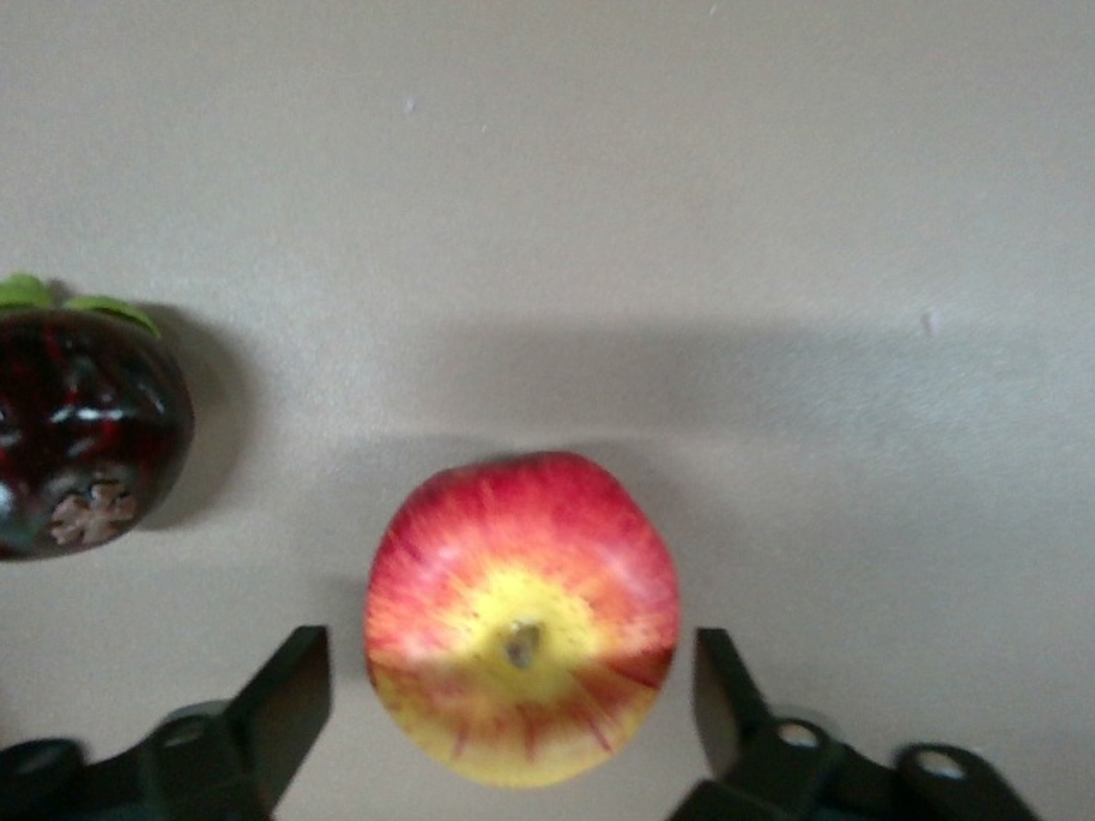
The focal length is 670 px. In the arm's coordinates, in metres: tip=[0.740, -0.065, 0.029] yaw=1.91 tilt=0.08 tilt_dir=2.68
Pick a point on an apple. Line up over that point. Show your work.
Apple: at (524, 613)
Spot straight below the gripper: (511, 668)
Gap right in the image ≈ 0.004 m
Gap up in the image ≈ 0.025 m
Image right, in the arm's axes = (cos(yaw), sin(yaw)) = (cos(1.91), sin(1.91)) = (-0.333, 0.943)
Image up, in the arm's axes = (-sin(yaw), cos(yaw)) = (-0.943, -0.333)
Move = gap right × image right + gap up × image up = 0.004 × (-0.333, 0.943) + 0.025 × (-0.943, -0.333) = (-0.025, -0.005) m
Target = tip + move = (0.740, -0.065) + (-0.025, -0.005) = (0.715, -0.070) m
Distance to move = √((-0.025)² + (-0.005)²) = 0.025 m
Already lined up (within 0.02 m)? 0.025 ≥ 0.02, so no
